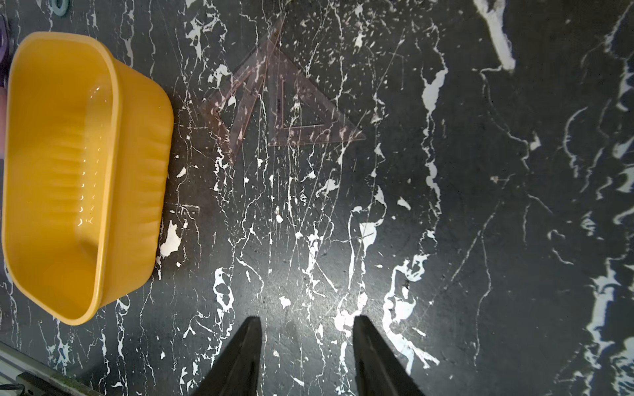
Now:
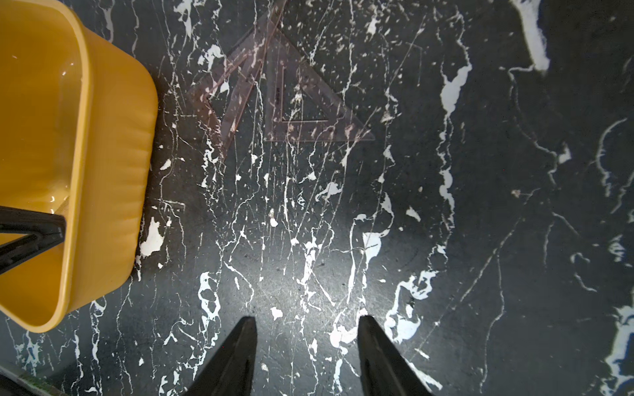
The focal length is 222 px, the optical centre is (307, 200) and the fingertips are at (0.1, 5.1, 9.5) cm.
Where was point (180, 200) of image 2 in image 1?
[195, 203]
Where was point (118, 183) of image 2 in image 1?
[140, 190]
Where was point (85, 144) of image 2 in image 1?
[115, 156]
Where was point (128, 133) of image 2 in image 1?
[149, 146]
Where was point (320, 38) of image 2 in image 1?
[314, 53]
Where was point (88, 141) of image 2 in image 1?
[117, 153]
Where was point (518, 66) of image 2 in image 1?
[489, 67]
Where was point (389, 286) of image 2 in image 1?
[386, 270]
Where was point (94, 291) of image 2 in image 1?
[121, 289]
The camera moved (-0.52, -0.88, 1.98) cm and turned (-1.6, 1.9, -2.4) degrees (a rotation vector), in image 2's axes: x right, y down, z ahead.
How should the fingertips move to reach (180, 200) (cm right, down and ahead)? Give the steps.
In image 1: (195, 203)
Lens distortion: small
Corrected for the turn = (195, 203) rotated by (1.6, -1.9, 2.4) degrees = (186, 192)
Shift in y = 192 - 200 = -8 px, too small to triangulate
Depth ≈ 22.2 cm
Right of the camera = (x - centre x) × depth / focal length = (180 - 307) × 22.2 / 222 = -12.7 cm
Down from the camera = (y - centre y) × depth / focal length = (200 - 200) × 22.2 / 222 = 0.0 cm
From the fingertips = (right, down, depth) - fingertips = (-12.7, 0.0, 22.2) - (0.1, 5.1, 9.5) = (-12.8, -5.1, 12.7) cm
Would the fingertips close on that exact spot? no
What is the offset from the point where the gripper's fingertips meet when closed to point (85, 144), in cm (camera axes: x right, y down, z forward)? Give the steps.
In image 1: (115, 156)
Lens distortion: small
Corrected for the turn = (115, 156) rotated by (1.6, -1.9, 2.4) degrees = (103, 140)
Shift in x = 103 - 85 = 18 px
Pixels from centre = 103 - 307 = -204 px
Depth = (focal length × move right - pixels from centre × move ahead) / shift = (222 × (-0.52) - (-204) × 1.98) / 18 = (-115.44 - (-403.92)) / 18 = 288.48 / 18 = 16.0 cm
Right of the camera ≈ -16.0 cm
Down from the camera ≈ -3.8 cm
From the fingertips = (right, down, depth) - fingertips = (-16.0, -3.8, 16.0) - (0.1, 5.1, 9.5) = (-16.1, -8.9, 6.5) cm
Would the fingertips close on that exact spot? no
